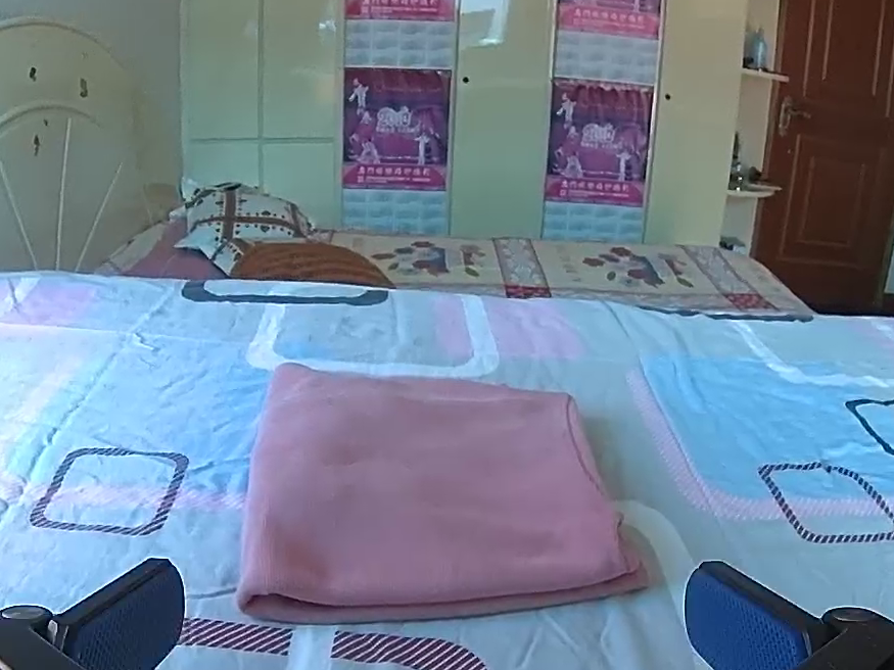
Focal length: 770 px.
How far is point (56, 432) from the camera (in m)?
0.60
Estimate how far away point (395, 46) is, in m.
2.56
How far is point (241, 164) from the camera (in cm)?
272.5
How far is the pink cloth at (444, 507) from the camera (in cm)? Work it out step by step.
Physical size: about 24.0 cm
Opposite edges: (249, 488), (618, 524)
Size in the image = sqrt((618 - 249)^2 + (524 - 488)^2) = 371 px
Distance from the camera = focal length * physical size / size in the image = 770 * 24.0 / 371 = 49.8 cm
